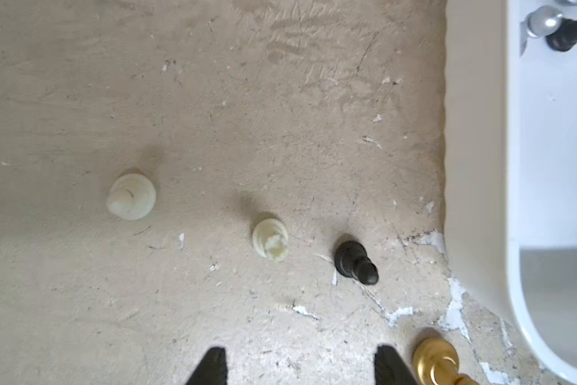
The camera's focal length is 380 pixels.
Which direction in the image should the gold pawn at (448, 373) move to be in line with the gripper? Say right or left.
left
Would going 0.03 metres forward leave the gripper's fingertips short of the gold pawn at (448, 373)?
yes
